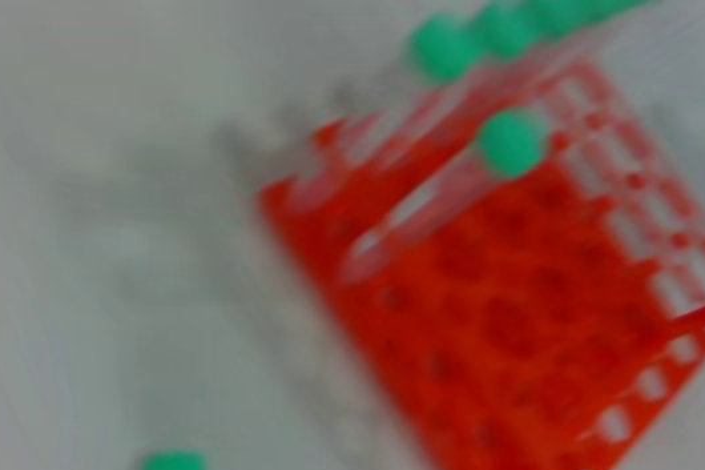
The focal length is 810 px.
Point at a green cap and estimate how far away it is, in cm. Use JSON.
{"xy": [510, 140], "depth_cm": 25.6}
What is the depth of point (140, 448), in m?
0.279
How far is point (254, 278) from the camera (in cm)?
32.8
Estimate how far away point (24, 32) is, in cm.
31.6
